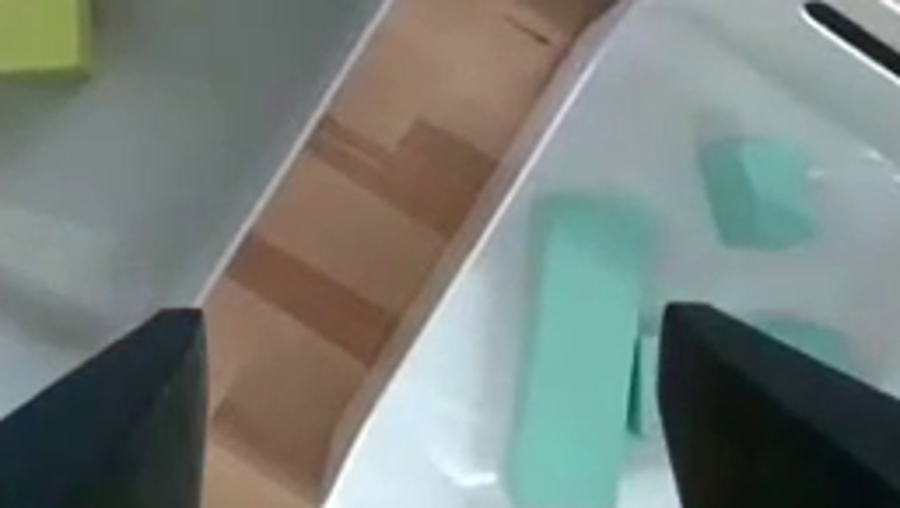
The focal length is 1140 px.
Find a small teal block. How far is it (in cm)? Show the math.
Location: (751, 166)
Endpoints: (749, 138), (768, 252)
Apparent span = sqrt((768 - 749)^2 + (252 - 138)^2) = 116 px
Actual span ≈ 3.5 cm
Distance from the camera = focal length * actual span / apparent span = 1140 * 3.5 / 116 = 34.4 cm
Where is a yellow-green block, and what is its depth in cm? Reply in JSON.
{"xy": [26, 19], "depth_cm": 30.8}
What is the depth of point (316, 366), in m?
0.34
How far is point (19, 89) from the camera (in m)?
0.33
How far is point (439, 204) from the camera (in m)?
0.34
